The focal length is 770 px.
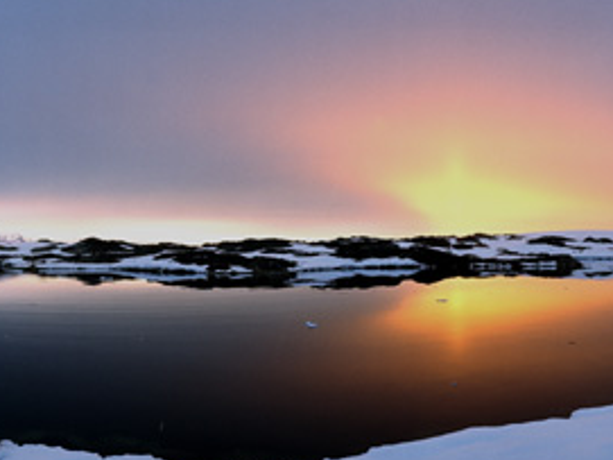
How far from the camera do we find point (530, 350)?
28701 millimetres

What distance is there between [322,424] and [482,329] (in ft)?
64.6

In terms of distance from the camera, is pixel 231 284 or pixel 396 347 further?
pixel 231 284

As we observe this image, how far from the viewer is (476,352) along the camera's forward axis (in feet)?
90.6

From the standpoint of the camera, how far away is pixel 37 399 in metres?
15.9

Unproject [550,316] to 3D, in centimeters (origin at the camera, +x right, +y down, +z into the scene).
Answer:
(972, 394, 4136)

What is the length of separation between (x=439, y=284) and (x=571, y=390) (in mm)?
47935

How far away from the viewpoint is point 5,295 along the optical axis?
44.9 metres

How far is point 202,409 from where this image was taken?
16.4 metres

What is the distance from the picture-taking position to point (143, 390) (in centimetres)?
1775

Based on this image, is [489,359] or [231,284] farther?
[231,284]

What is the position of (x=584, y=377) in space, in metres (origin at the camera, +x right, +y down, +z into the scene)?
(6.26, 3.75, 23.50)

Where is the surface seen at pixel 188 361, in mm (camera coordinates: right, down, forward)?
(-3348, 3752, 22455)

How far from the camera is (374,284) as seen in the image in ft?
223

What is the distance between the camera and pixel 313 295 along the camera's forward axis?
51.7 metres

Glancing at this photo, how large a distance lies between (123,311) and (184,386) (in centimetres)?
1906

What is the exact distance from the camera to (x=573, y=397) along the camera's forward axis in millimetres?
20553

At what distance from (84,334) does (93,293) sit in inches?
883

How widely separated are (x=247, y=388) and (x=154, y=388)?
2.16 metres

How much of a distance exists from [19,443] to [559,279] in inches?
2737
